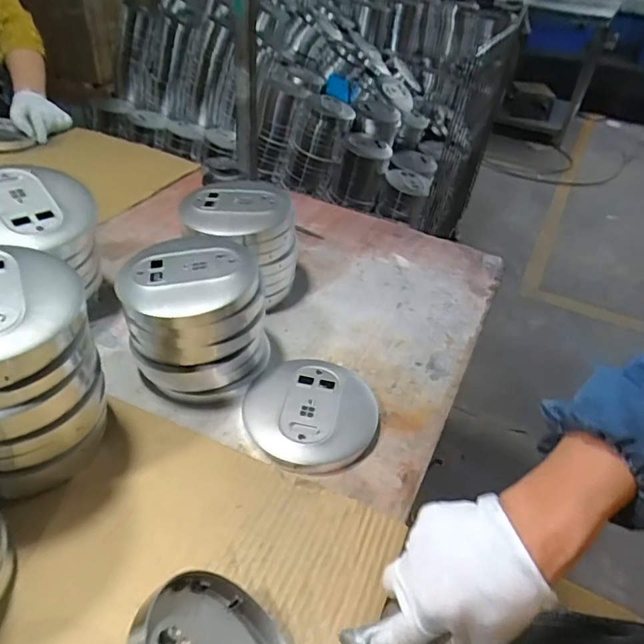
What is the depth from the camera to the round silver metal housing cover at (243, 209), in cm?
61.2
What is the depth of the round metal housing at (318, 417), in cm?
51.9
